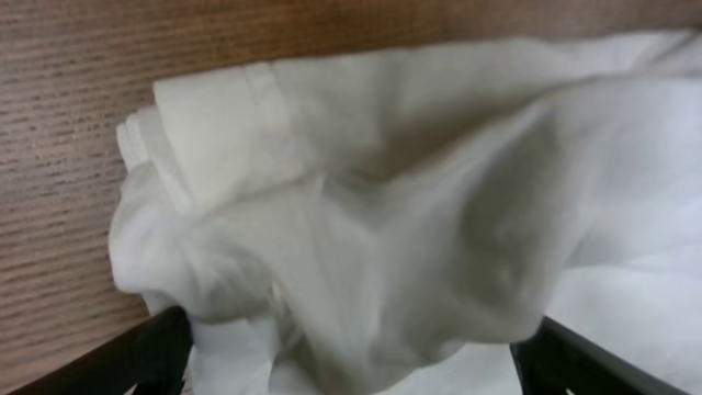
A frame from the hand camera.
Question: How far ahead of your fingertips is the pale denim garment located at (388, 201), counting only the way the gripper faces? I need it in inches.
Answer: around 0.7 in

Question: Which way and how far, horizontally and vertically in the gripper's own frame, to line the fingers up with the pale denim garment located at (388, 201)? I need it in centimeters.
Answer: 1.1 cm right, 2.8 cm up

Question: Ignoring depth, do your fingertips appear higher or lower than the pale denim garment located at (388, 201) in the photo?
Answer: lower

